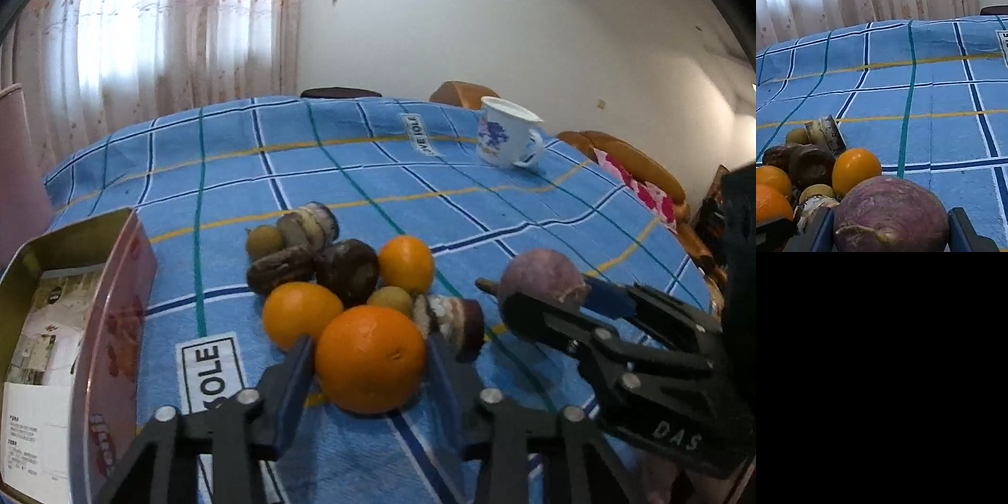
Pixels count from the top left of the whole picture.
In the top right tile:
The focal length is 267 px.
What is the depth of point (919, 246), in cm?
9.4
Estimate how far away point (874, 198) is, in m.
0.101
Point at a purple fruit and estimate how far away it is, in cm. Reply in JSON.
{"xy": [891, 228], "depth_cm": 9.2}
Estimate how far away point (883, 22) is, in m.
0.439
